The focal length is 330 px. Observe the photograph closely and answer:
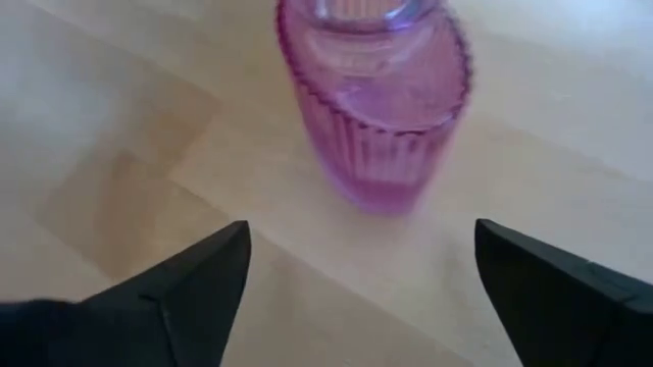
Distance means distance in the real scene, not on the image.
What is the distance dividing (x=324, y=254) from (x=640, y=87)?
0.16 m

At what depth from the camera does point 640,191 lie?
129mm

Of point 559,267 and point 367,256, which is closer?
point 559,267

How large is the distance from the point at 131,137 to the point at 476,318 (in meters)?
0.17

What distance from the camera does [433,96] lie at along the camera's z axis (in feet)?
0.46

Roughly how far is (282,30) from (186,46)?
0.183 ft

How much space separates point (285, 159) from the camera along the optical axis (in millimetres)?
151

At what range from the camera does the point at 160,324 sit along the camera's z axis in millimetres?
60

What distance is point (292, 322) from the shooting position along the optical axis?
124mm

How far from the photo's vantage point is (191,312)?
0.07 metres

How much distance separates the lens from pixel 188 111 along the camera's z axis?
0.17m

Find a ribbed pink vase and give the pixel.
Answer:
(372, 92)

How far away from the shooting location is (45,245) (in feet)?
0.48

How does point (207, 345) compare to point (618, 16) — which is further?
point (618, 16)

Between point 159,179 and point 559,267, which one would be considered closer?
point 559,267

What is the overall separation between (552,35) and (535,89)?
0.113 feet

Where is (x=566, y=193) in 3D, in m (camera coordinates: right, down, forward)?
(0.098, 0.005, 0.132)

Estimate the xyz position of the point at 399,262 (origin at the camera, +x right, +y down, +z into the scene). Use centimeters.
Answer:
(2.9, 3.2, 12.9)
